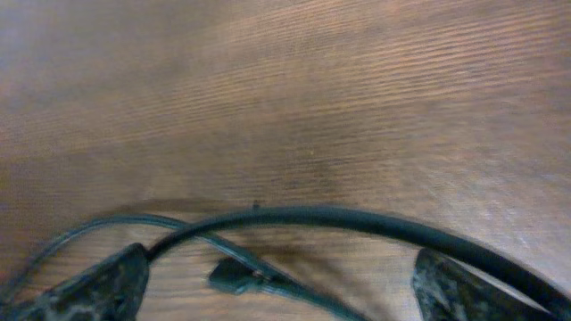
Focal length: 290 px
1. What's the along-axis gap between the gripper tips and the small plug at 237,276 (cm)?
3.9
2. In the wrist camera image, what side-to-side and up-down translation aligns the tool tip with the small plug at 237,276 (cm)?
left 2.3, down 4.6
